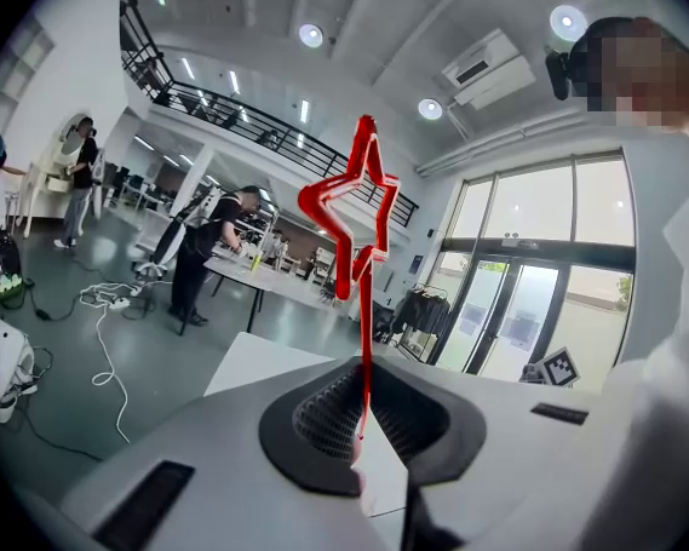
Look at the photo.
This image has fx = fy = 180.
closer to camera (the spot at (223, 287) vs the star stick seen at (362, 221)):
The spot at (223, 287)
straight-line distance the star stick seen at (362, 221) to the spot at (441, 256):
199 cm
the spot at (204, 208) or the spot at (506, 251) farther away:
The spot at (506, 251)
